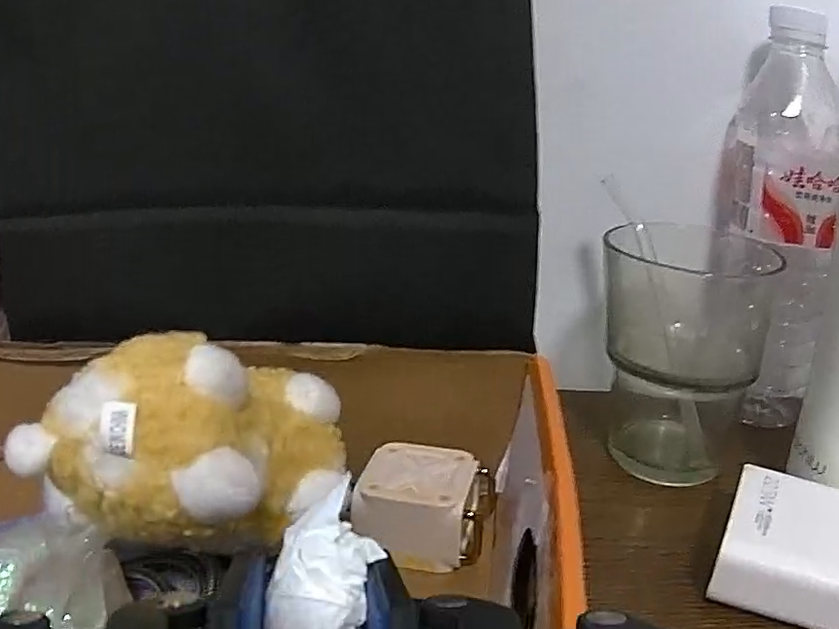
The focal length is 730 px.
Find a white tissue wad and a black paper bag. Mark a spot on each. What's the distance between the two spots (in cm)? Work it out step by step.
White tissue wad: pixel (313, 623), depth ≈ 11.3 cm
Black paper bag: pixel (259, 25), depth ≈ 26.7 cm
Difference across the image ≈ 18.9 cm
Depth difference = 26.7 - 11.3 = 15.4 cm
Distance = √(difference across the image² + depth difference²) = √(18.9² + 15.4²) = 24.4 cm
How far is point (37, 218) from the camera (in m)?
0.323
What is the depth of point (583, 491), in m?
0.319
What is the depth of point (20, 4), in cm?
28.1
